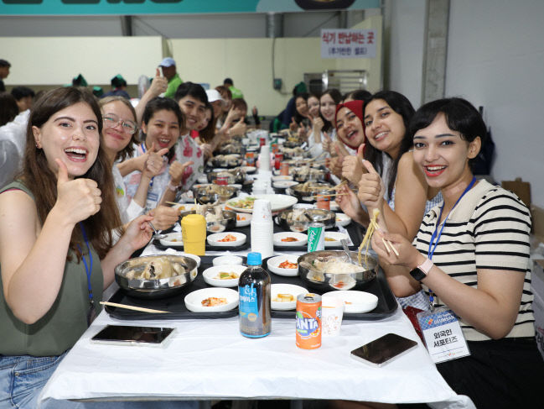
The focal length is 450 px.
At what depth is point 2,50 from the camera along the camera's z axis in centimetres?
982

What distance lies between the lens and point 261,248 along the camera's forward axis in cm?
184

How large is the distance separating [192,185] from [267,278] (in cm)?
276

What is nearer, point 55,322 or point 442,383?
point 442,383

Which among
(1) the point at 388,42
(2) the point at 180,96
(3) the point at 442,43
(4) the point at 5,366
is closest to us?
(4) the point at 5,366

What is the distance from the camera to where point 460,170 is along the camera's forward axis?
168 cm

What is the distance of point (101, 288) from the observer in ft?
5.27

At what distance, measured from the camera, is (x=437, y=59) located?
5.63 metres

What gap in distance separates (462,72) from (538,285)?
10.6ft

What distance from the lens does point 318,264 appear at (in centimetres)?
168

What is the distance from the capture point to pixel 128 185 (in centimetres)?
317

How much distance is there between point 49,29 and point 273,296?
11561 millimetres

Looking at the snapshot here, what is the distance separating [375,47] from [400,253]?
662cm

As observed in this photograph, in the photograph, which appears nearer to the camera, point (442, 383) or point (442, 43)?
point (442, 383)

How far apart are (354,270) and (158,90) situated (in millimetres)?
2481

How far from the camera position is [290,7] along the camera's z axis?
6.43 metres

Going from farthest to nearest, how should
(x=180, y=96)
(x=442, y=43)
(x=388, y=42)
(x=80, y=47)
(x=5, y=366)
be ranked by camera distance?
(x=80, y=47) → (x=388, y=42) → (x=442, y=43) → (x=180, y=96) → (x=5, y=366)

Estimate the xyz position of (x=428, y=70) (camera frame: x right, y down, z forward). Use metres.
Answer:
(1.97, -1.69, 5.70)

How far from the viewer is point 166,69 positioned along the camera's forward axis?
6440 millimetres

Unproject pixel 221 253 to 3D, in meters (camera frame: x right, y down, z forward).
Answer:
(-0.22, 0.21, 1.97)

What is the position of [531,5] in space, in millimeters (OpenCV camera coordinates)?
(2012, -1539, 3523)

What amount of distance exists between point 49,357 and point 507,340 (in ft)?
4.84

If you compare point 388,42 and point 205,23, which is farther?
point 205,23
